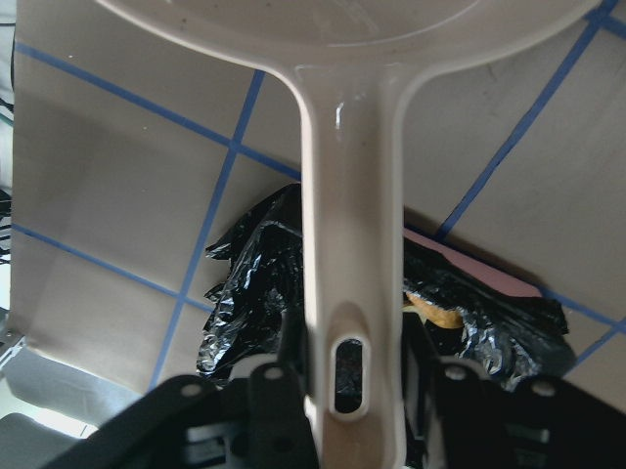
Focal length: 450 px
From the camera, how far is point x=514, y=378?
Options: 240 mm | 424 mm
424 mm
How far back from the lens is point x=521, y=162?
Options: 100 mm | 864 mm | 422 mm | 206 mm
422 mm
From the camera, how far is point x=26, y=54?
Options: 314 mm | 898 mm | 446 mm | 632 mm
446 mm
What distance separates point x=255, y=78 from point x=521, y=162?
Options: 1041 mm | 413 mm | 656 mm | 260 mm
260 mm
the depth at point x=588, y=47?
Options: 720 mm | 370 mm
370 mm
